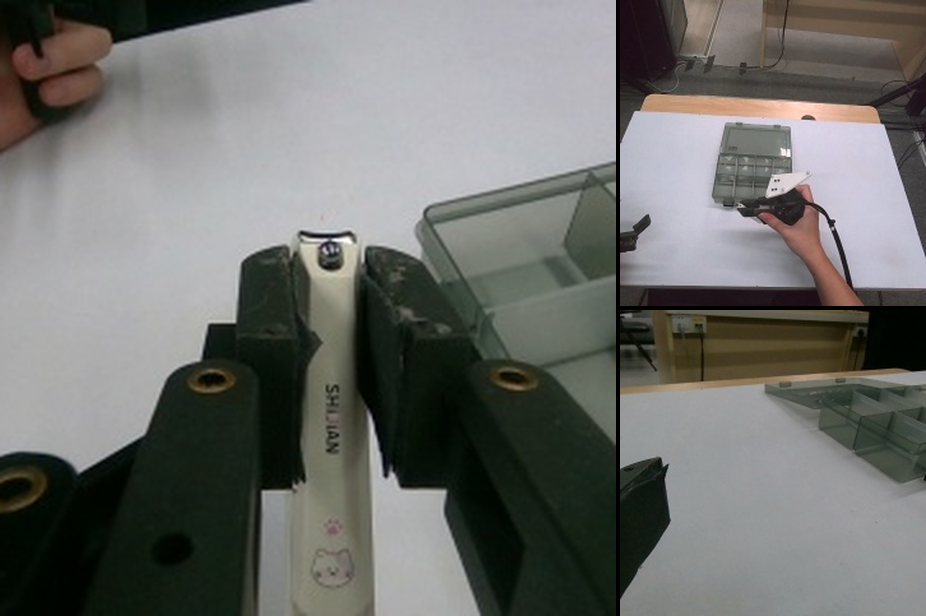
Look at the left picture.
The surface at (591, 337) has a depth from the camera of 7.6 inches.
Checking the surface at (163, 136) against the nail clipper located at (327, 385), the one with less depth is the nail clipper located at (327, 385).
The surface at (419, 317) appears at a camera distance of 3.2 inches.
